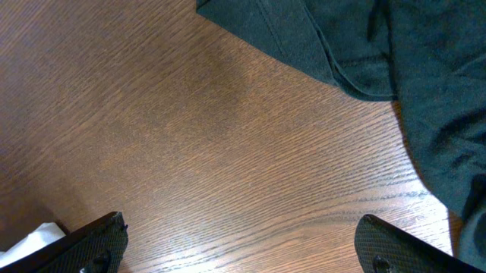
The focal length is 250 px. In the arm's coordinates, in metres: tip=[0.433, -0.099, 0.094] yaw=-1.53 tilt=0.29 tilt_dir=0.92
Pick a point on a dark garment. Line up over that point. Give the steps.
Dark garment: pixel (393, 49)
Spot straight below the gripper: (271, 150)
Error right in the picture ≈ 0.073 m
Error up in the picture ≈ 0.072 m
Picture right, in the arm's axes = (cos(yaw), sin(yaw)) = (cos(-1.53), sin(-1.53)) = (0.041, -0.999)
Picture up, in the arm's axes = (-sin(yaw), cos(yaw)) = (0.999, 0.041)
Move = error right × picture right + error up × picture up = 0.073 × (0.041, -0.999) + 0.072 × (0.999, 0.041) = (0.075, -0.070) m
Target = tip + move = (0.433, -0.099) + (0.075, -0.070) = (0.508, -0.169) m
Distance to move = √(0.075² + (-0.070)²) = 0.103 m
Already lined up (within 0.02 m)? 0.103 ≥ 0.02, so no
